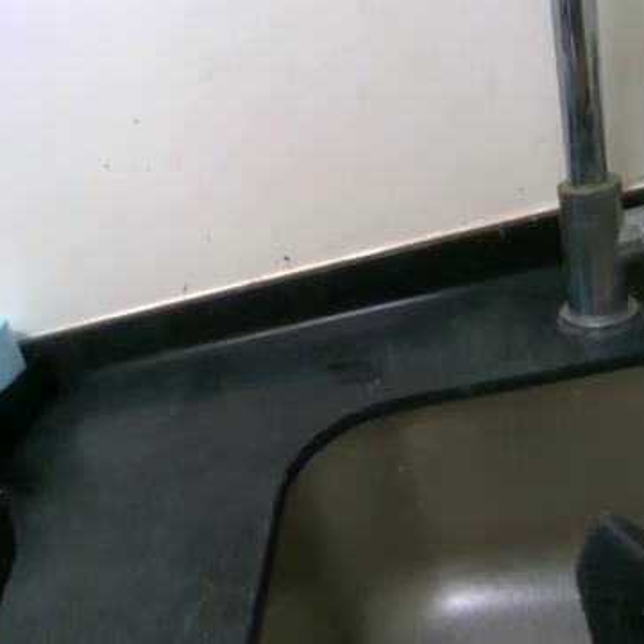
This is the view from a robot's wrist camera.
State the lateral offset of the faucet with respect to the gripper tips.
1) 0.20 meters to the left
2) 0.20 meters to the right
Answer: 2
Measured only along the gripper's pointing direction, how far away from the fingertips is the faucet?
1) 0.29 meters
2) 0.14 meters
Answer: 1
